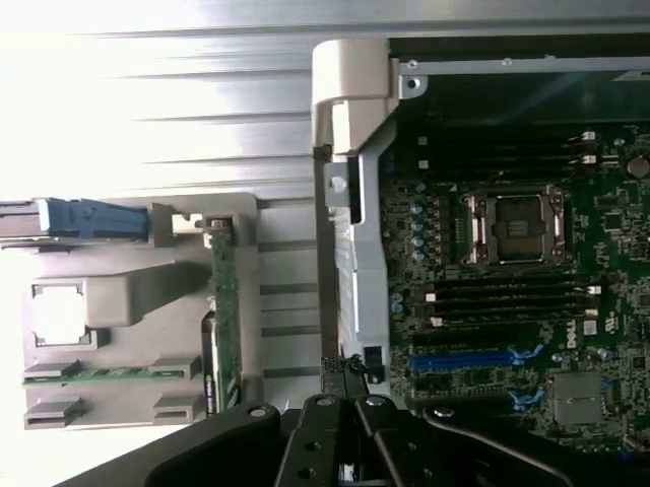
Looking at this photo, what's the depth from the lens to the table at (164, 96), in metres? 0.366 m, roughly.
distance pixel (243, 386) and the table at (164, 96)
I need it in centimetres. Looks like 27.2 cm.
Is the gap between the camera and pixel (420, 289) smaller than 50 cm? Yes
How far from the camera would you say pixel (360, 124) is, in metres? That's 0.207 m.
